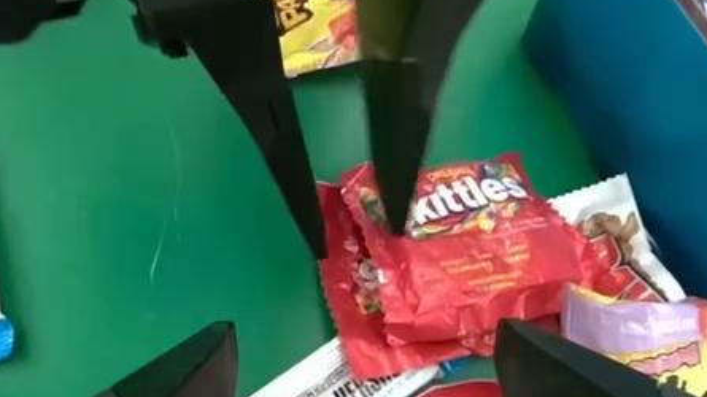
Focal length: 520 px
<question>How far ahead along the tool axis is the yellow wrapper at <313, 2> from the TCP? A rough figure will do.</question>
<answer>Around 145mm.</answer>
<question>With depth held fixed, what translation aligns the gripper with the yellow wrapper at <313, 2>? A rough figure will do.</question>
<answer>Left: 11mm / up: 83mm.</answer>
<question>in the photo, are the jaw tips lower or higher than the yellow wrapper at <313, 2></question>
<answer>Lower.</answer>
